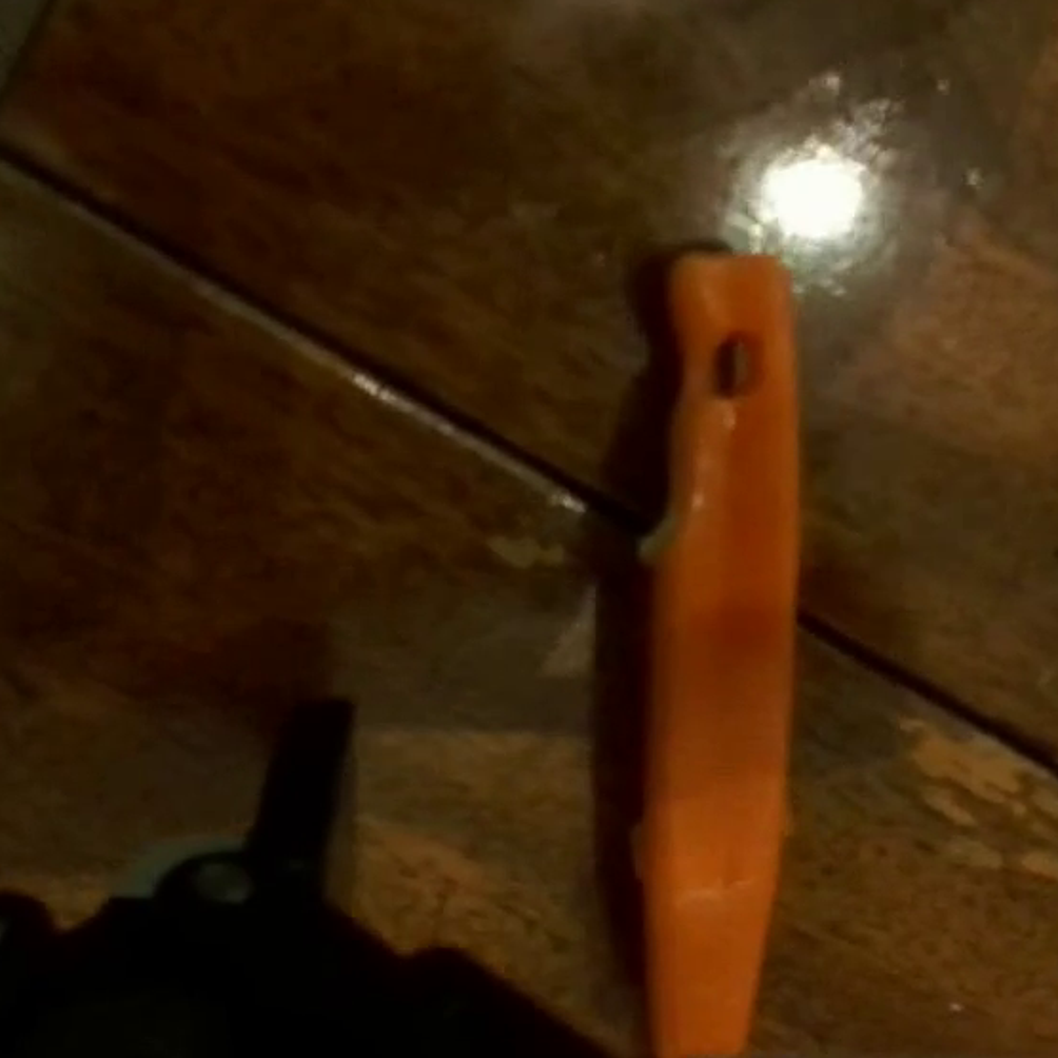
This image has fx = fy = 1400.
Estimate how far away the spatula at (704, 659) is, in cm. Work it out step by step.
Physical size ≈ 1.7 cm
Endpoints: (647, 658), (794, 661)
Size in pixels = √((794 − 647)² + (661 − 658)²) = 147 px
Depth = focal length × physical size ÷ size in pixels = 1400 × 1.7 ÷ 147 = 16.2 cm
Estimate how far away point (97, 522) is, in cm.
15.1
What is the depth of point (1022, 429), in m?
0.172
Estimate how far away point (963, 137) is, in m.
0.158
